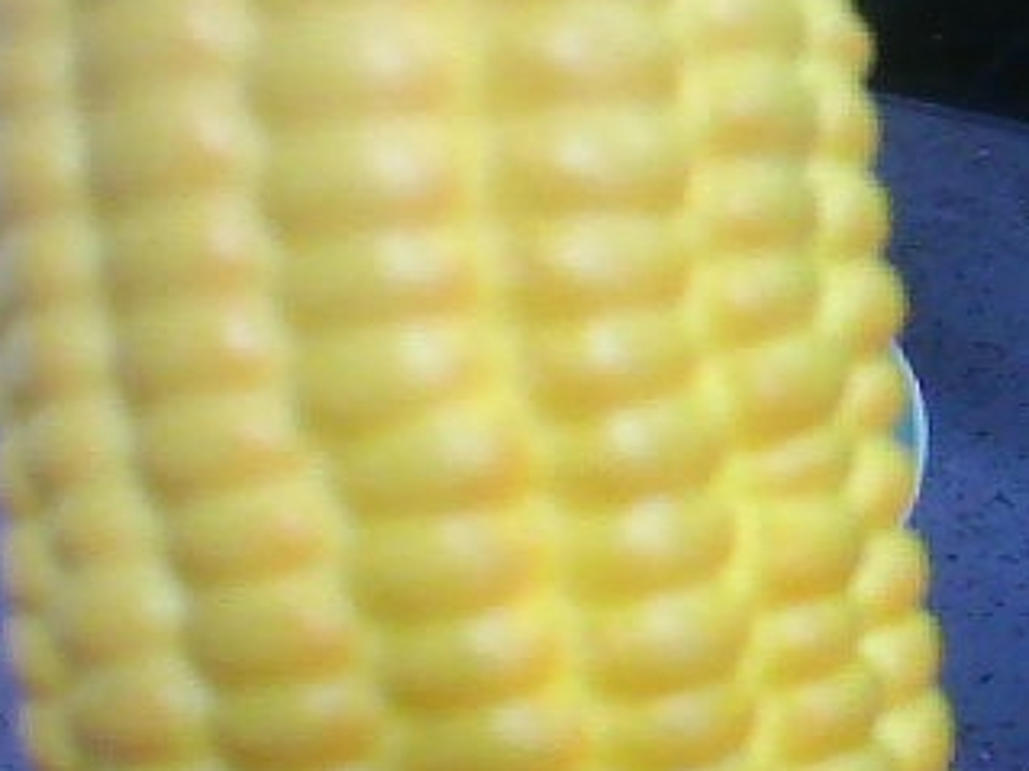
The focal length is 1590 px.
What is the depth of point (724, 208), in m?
0.074
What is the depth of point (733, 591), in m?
0.076
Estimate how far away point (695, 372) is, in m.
0.074
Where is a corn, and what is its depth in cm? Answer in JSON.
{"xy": [440, 304], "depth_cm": 7.0}
